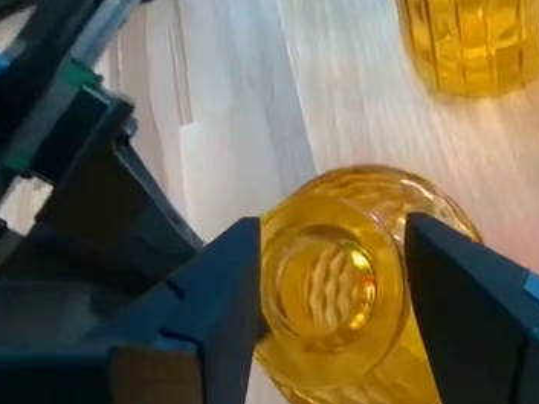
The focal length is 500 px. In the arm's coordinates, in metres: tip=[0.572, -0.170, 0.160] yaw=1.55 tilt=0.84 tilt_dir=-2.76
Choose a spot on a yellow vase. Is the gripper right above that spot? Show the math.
Yellow vase: at (342, 359)
Going straight down, the gripper lands at: (350, 244)
Offset right in the picture ≈ -0.003 m
Offset up in the picture ≈ -0.026 m
Picture right, in the arm's axes = (cos(yaw), sin(yaw)) = (cos(1.55), sin(1.55)) = (0.021, 1.000)
Picture up, in the arm's axes = (-sin(yaw), cos(yaw)) = (-1.000, 0.021)
Move = offset right * picture right + offset up * picture up = -0.003 * (0.021, 1.000) + (-0.026) * (-1.000, 0.021) = (0.026, -0.004) m
Goal = tip + move = (0.572, -0.170) + (0.026, -0.004) = (0.598, -0.174) m
Length of the move = sqrt(0.026^2 + (-0.004)^2) = 0.026 m
Lined up (within 0.02 m)? 0.026 >= 0.02, so no
